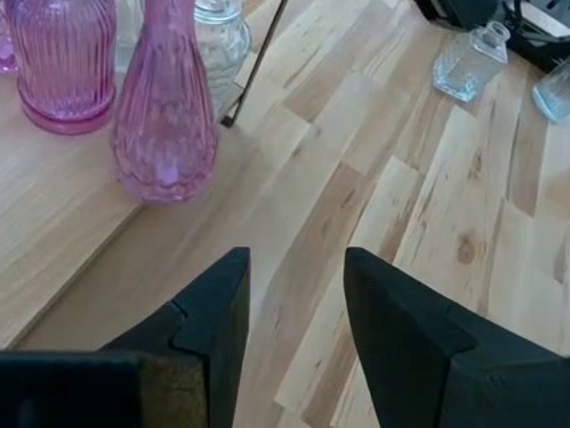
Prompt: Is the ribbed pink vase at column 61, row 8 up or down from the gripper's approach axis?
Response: up

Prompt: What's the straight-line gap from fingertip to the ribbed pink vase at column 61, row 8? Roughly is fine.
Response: roughly 21 centimetres

